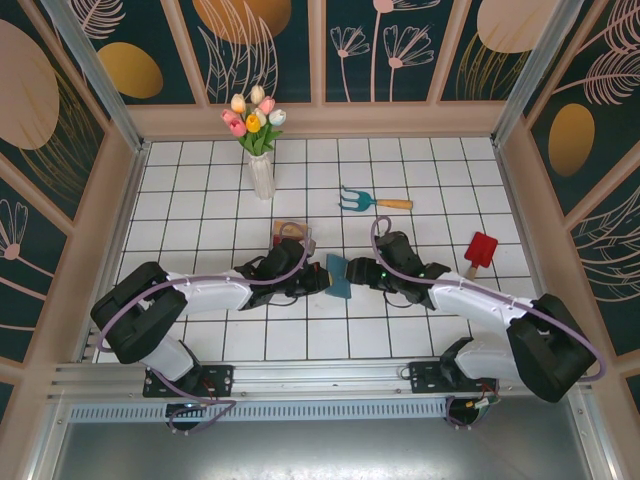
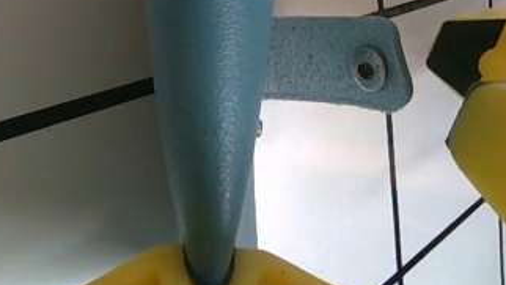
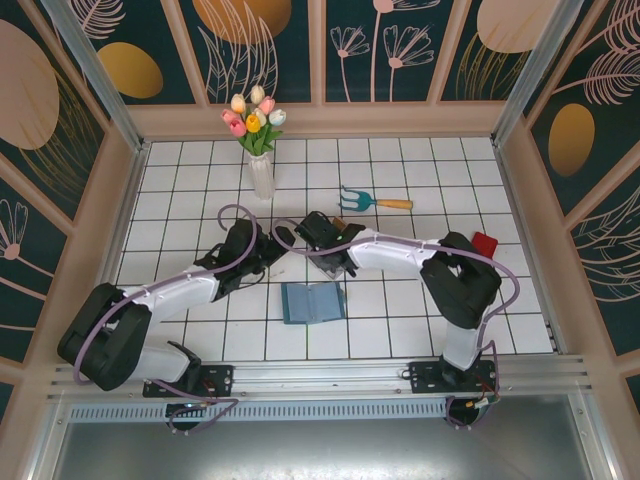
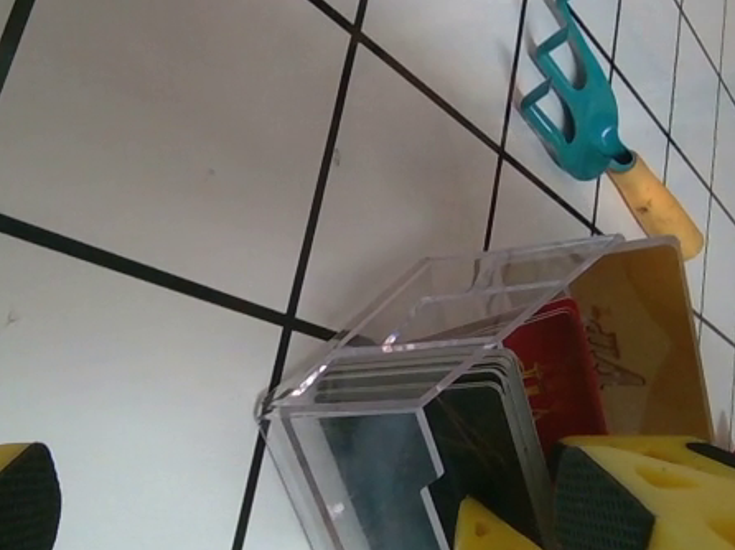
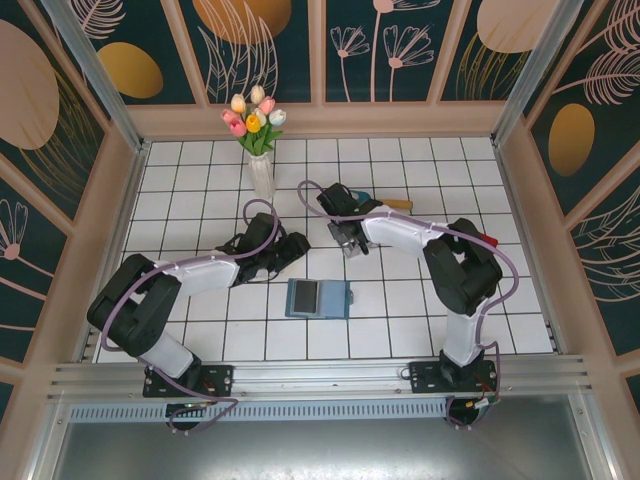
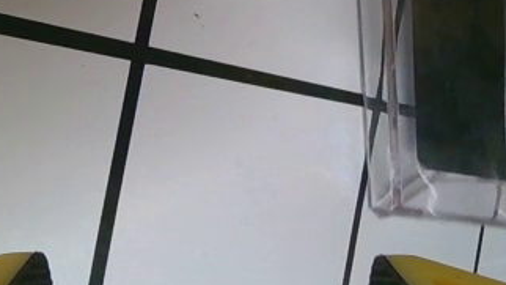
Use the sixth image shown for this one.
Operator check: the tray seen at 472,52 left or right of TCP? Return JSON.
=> {"value": "right"}
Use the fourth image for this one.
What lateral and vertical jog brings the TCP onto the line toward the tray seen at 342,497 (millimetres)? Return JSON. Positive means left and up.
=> {"left_mm": -12, "up_mm": -90}
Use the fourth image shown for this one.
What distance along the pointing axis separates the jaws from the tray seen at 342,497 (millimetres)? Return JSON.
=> {"value_mm": 76}
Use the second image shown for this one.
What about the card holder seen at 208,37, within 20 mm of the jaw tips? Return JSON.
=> {"value": false}
